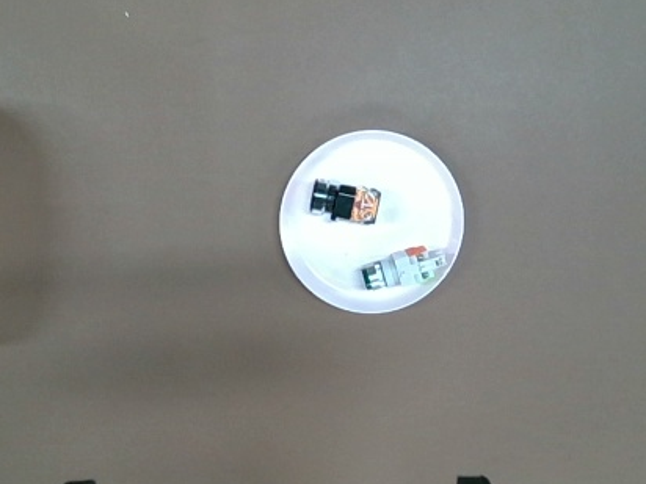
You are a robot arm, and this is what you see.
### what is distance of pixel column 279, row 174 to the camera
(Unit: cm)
62.8 cm

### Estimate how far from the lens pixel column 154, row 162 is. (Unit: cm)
63.0 cm

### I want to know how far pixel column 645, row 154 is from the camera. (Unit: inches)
24.1 in

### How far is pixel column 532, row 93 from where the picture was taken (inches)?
24.0 in

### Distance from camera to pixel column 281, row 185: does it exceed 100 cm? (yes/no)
no

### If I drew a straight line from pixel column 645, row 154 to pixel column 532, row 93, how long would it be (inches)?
5.1 in

